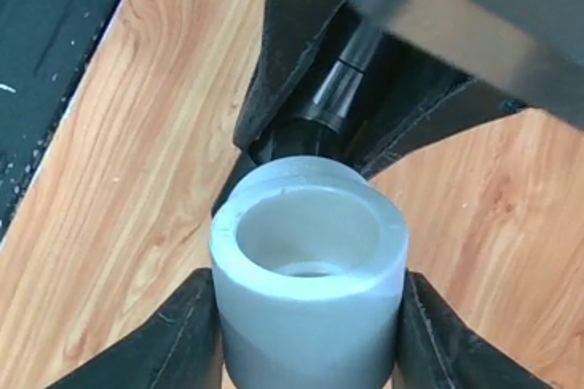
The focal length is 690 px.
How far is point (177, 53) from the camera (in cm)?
38.2
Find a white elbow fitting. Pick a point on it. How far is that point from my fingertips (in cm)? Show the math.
Where the fingertips would meet: pixel (278, 292), depth ≈ 14.9 cm
White elbow fitting: pixel (310, 230), depth ≈ 12.7 cm
Ahead = object depth - fingertip depth = 12.7 - 14.9 = -2.2 cm
Right of the fingertips ≈ 0.7 cm
Down from the fingertips ≈ -1.4 cm
Distance = √(ahead² + right² + down²) = √((-2.2)² + 0.7² + (-1.4)²) = 2.7 cm
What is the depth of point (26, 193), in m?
0.354
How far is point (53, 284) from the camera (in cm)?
36.0
